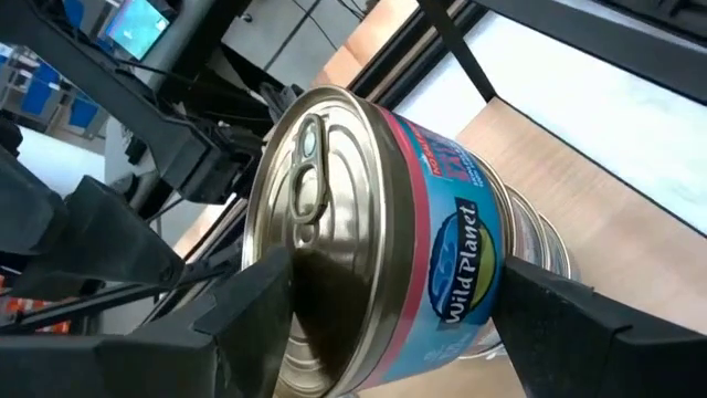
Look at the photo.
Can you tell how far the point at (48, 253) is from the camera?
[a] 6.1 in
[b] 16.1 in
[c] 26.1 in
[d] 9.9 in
[a]
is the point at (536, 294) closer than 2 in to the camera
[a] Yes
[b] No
[b]
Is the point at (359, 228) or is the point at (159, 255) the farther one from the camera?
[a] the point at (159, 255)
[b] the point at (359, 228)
[a]
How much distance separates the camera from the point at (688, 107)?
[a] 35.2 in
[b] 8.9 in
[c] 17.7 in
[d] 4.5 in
[b]
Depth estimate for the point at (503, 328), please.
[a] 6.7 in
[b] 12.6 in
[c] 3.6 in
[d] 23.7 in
[c]
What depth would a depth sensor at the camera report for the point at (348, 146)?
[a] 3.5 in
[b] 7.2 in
[a]
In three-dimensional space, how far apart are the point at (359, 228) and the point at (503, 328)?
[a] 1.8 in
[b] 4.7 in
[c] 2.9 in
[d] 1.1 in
[a]
